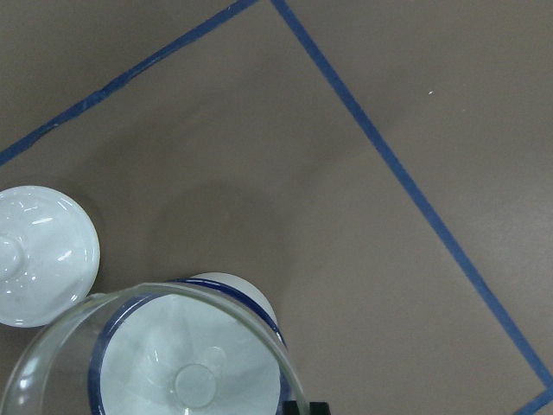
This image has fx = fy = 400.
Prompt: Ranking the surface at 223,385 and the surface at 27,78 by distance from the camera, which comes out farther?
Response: The surface at 27,78

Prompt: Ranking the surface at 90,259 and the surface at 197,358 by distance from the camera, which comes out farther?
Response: The surface at 90,259

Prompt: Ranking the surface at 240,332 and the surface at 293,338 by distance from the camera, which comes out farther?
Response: The surface at 293,338

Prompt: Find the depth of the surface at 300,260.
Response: Approximately 0.318 m

